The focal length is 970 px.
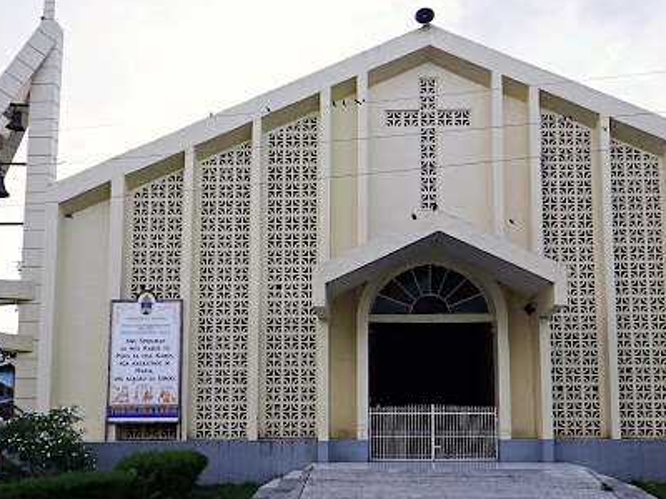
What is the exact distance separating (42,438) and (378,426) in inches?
217

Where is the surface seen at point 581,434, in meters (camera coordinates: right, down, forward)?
(4.39, 3.27, 17.10)

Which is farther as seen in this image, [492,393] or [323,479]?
[492,393]

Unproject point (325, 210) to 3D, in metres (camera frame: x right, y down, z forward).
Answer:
(-0.13, -0.70, 17.45)

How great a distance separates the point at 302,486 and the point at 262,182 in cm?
597

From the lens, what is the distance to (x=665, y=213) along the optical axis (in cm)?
1763

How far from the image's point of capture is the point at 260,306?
56.9ft

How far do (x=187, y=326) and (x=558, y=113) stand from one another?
790 cm

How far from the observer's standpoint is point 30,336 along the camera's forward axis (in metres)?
17.5

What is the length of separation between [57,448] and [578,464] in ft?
28.2

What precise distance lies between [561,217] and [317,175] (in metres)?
4.53

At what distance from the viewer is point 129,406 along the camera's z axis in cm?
1675

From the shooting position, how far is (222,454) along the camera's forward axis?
55.1 feet

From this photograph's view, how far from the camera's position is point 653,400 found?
1714cm

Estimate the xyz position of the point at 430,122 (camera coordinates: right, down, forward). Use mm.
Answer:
(1819, -2379, 18102)

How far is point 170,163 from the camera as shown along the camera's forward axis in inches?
696

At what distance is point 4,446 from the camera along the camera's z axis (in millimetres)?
15201

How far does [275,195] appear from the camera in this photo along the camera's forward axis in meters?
17.7

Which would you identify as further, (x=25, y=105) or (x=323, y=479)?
(x=25, y=105)

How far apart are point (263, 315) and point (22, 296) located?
170 inches
